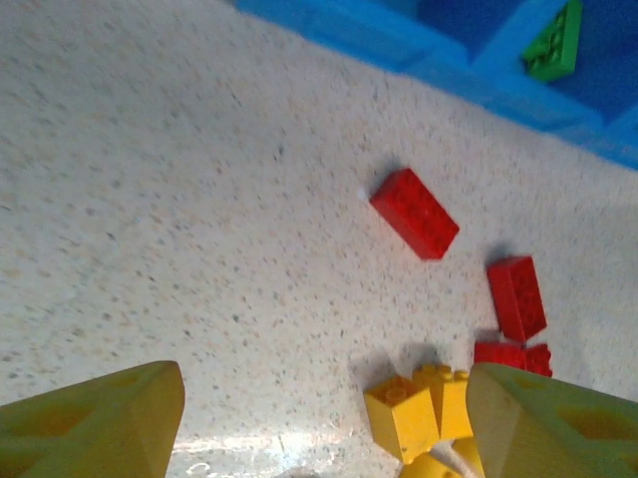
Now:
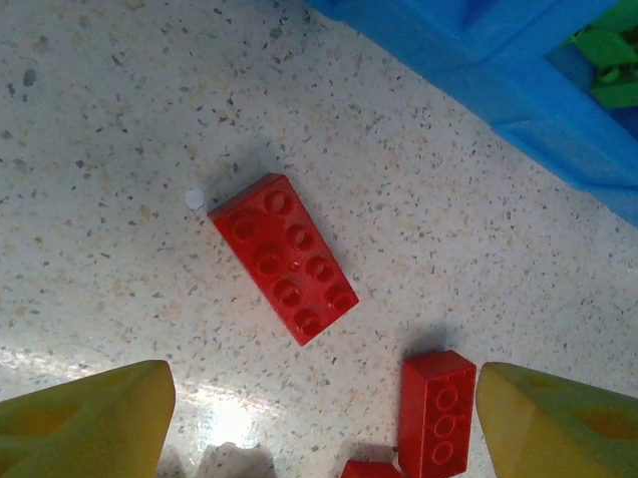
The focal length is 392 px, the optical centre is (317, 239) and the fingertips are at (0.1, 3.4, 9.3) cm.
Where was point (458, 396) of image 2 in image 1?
[528, 277]
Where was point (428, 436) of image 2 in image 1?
[520, 306]
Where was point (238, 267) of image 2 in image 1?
[389, 229]
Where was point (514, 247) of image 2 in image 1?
[524, 184]
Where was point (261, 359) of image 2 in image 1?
[413, 282]
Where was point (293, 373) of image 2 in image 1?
[431, 288]
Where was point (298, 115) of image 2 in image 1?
[396, 137]
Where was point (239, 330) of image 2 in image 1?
[398, 267]
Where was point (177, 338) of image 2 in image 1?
[370, 277]
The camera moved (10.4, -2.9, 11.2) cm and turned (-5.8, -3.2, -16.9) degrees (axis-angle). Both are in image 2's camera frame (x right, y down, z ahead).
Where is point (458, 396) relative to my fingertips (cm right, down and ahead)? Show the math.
Same point in image 1: (528, 277)
Lens distortion: small
Without the rotation = (528, 277) rotated by (5.8, 3.2, 16.9) degrees = (539, 302)
Shift in y = 302 - 396 = -94 px
Pixels from centre = 302 - 239 = 63 px
Depth = (focal length * move down - pixels from centre * move ahead) / shift = (392 * (-2.9) - 63 * 11.2) / (-94) = (-1136.8 - 705.6) / (-94) = -1842.4 / (-94) = 19.6 cm
Right of the camera = (x - centre x) * depth / focal length = (458 - 317) * 19.6 / 392 = 7.1 cm
Down from the camera = (y - centre y) * depth / focal length = (396 - 239) * 19.6 / 392 = 7.9 cm
Offset = (right, down, depth) - fingertips = (7.1, 7.9, 19.6) - (0.1, 3.4, 9.3) = (7.0, 4.5, 10.3) cm
If I closed now, would that point be between the fingertips? no
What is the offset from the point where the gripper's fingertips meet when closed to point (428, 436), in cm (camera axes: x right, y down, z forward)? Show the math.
Same point in image 1: (520, 306)
Lens distortion: small
Without the rotation = (520, 306) rotated by (5.8, 3.2, 16.9) degrees = (521, 327)
Shift in y = 327 - 436 = -109 px
Pixels from centre = 327 - 239 = 88 px
Depth = (focal length * move down - pixels from centre * move ahead) / shift = (392 * (-2.9) - 88 * 11.2) / (-109) = (-1136.8 - 985.6) / (-109) = -2122.4 / (-109) = 19.5 cm
Right of the camera = (x - centre x) * depth / focal length = (428 - 317) * 19.5 / 392 = 5.5 cm
Down from the camera = (y - centre y) * depth / focal length = (436 - 239) * 19.5 / 392 = 9.8 cm
Offset = (right, down, depth) - fingertips = (5.5, 9.8, 19.5) - (0.1, 3.4, 9.3) = (5.4, 6.4, 10.2) cm
If I closed now, would that point be between the fingertips? no
